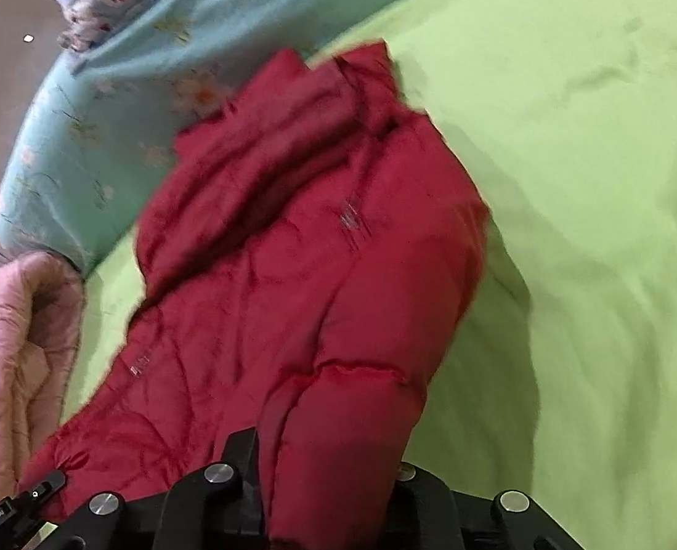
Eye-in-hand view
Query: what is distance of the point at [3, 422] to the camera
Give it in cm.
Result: 46.6
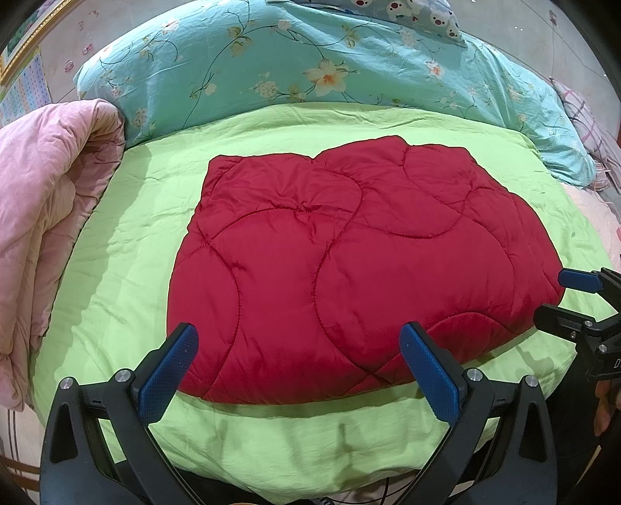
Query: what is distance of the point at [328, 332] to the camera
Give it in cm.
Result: 16.2
